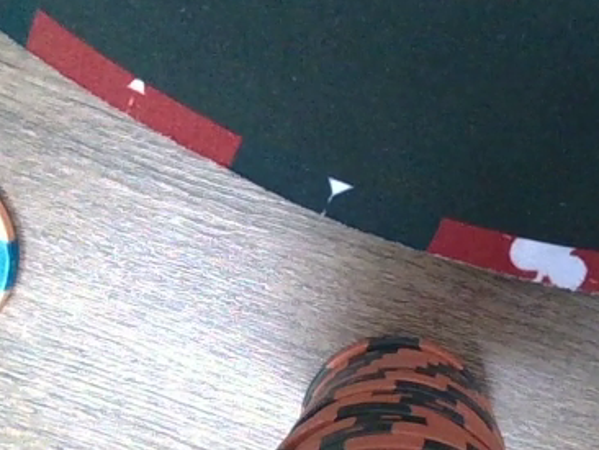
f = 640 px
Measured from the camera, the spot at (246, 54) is 122mm away.
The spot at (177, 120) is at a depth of 126mm.
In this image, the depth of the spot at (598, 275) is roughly 117mm.
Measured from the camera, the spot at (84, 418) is 146mm away.
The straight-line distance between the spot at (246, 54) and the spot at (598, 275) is 79mm.
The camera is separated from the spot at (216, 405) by 140mm.
